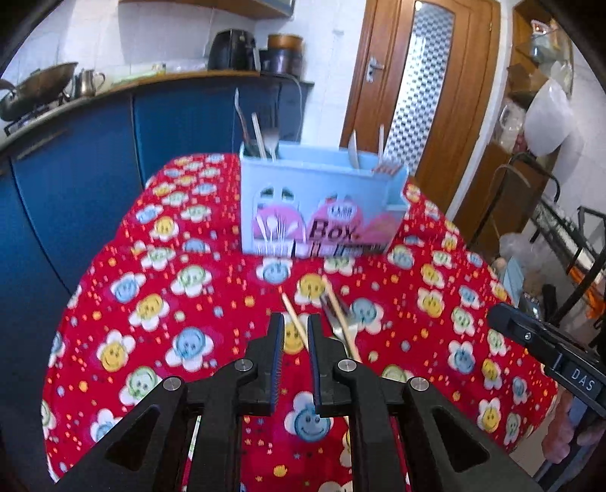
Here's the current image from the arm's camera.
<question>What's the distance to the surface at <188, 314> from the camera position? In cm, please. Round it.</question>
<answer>19 centimeters</answer>
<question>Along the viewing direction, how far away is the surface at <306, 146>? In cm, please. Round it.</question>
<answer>24 centimeters</answer>
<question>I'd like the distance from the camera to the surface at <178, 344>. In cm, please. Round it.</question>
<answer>17 centimeters</answer>
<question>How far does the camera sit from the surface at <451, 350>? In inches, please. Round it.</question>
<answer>7 inches</answer>
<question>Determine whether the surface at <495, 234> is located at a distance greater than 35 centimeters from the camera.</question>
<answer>yep</answer>
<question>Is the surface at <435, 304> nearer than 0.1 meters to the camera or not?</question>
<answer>nope</answer>
